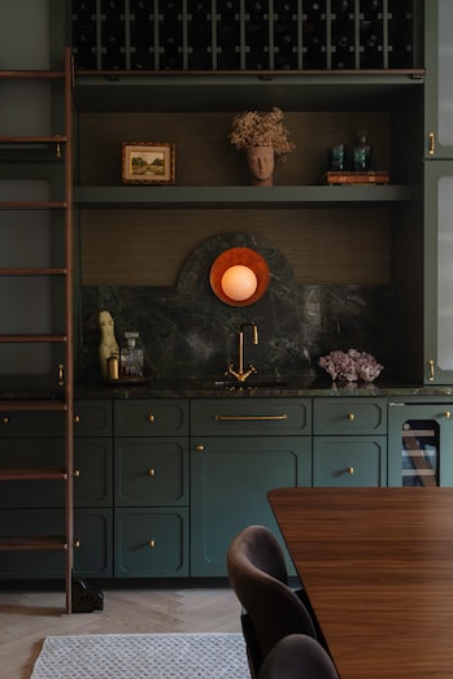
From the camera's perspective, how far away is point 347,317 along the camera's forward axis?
423 cm

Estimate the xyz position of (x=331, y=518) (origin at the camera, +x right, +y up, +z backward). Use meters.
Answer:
(0.27, -0.46, -1.94)

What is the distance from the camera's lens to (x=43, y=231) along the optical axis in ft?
12.1

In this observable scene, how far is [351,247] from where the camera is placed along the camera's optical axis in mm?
4219

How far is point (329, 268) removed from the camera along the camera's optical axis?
423cm

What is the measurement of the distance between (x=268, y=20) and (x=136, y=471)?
231cm

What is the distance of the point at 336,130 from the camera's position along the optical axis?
4.20 m

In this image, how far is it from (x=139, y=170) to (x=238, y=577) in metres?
2.80

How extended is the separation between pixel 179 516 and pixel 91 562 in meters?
0.48

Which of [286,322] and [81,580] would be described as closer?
[81,580]

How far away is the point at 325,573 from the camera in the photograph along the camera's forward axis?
60.6 inches

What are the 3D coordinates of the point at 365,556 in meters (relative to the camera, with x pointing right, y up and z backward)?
(0.30, -0.47, -1.65)

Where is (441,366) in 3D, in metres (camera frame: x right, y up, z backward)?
(1.07, -0.14, -3.73)

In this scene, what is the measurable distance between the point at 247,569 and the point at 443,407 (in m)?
2.35

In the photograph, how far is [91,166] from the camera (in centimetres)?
416

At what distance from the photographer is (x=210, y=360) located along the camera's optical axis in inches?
165

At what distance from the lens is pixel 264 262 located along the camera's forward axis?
4.18 metres

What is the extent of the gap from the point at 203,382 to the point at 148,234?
2.91 feet

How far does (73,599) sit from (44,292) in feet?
4.78
